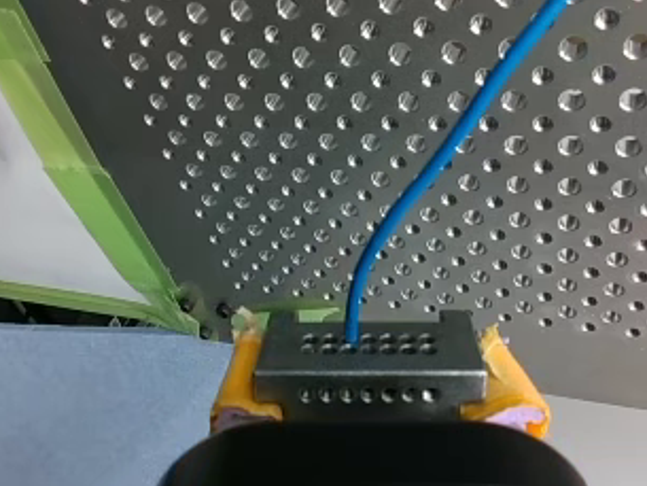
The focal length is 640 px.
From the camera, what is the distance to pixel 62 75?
1.030 feet

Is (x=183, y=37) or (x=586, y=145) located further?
(x=183, y=37)

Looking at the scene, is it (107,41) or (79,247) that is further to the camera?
(79,247)

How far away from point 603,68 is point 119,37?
0.196m

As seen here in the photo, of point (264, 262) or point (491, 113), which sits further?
point (264, 262)

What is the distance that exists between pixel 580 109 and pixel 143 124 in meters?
0.201

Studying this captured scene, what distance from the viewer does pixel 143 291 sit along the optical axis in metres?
0.448

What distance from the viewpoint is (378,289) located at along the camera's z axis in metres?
0.352

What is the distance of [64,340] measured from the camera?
0.514 m

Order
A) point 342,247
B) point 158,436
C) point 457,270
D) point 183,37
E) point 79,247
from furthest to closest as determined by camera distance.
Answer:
1. point 158,436
2. point 79,247
3. point 342,247
4. point 457,270
5. point 183,37

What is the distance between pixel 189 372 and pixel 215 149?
241mm

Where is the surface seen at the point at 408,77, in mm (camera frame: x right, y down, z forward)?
(33, -63, 246)

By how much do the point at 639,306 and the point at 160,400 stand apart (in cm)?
38.4

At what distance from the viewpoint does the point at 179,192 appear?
34.8 centimetres

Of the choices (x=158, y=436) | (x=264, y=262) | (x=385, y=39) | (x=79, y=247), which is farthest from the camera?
(x=158, y=436)

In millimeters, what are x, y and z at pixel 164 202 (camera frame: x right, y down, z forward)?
(-88, -22, 359)

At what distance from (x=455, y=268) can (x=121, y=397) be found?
0.347 m

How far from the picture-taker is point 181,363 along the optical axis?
493 mm

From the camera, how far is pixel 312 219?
325 millimetres

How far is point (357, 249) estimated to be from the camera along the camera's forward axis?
329 mm

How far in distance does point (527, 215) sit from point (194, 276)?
8.58 inches

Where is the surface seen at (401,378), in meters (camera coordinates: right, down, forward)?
(0.014, 0.024, 0.111)

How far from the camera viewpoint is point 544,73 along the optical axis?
226 mm
